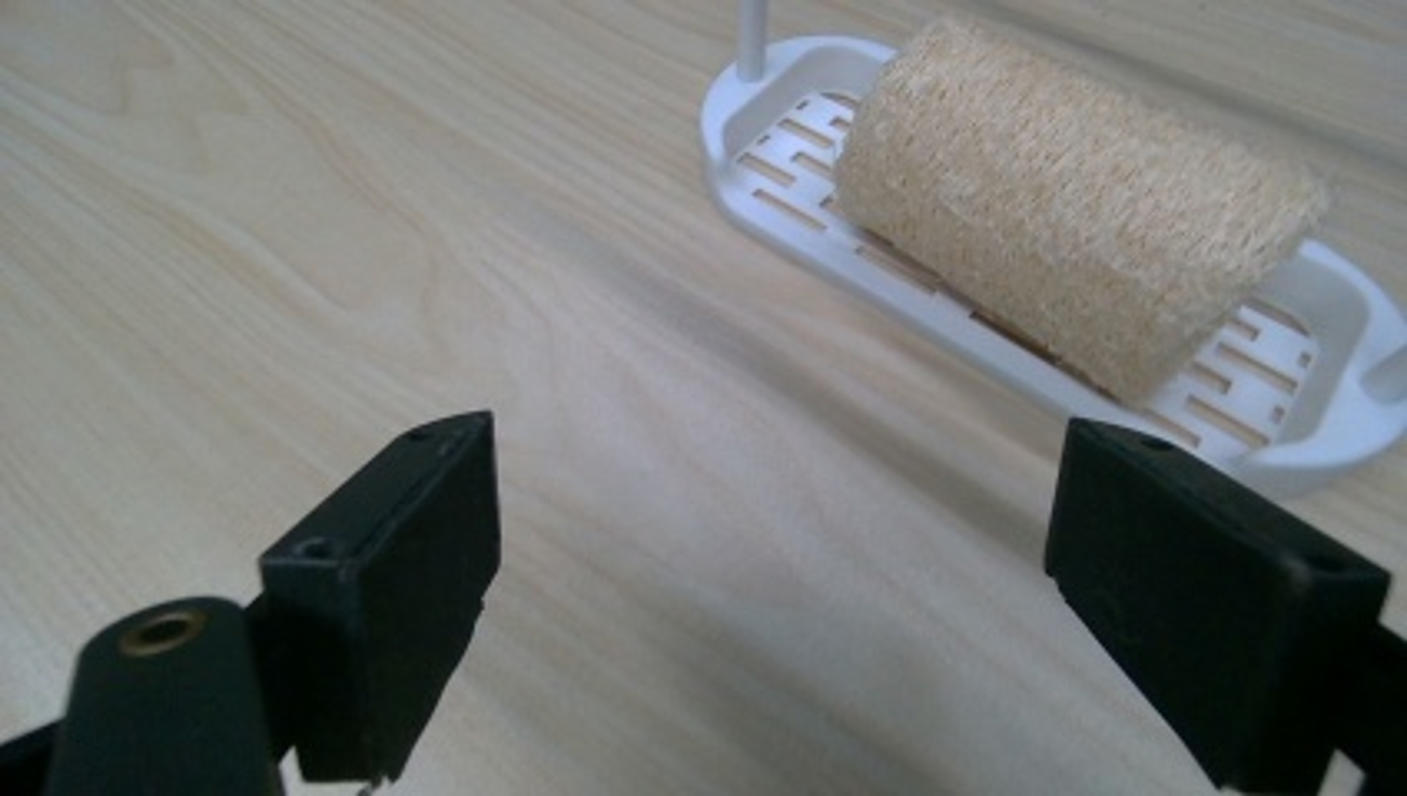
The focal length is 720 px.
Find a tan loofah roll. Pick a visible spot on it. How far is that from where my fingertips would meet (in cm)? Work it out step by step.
Where the fingertips would meet: pixel (759, 439), depth ≈ 11.2 cm
Tan loofah roll: pixel (1100, 220), depth ≈ 12.9 cm
Ahead = object depth − fingertip depth = 12.9 − 11.2 = 1.7 cm
Right of the fingertips ≈ 6.2 cm
Down from the fingertips ≈ -3.8 cm
Straight-line distance = √(ahead² + right² + down²) = √(1.7² + 6.2² + (-3.8)²) = 7.5 cm
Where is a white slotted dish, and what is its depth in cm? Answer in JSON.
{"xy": [1282, 406], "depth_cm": 15.6}
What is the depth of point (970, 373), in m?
0.16
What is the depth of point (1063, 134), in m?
0.13
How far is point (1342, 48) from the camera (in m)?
0.22
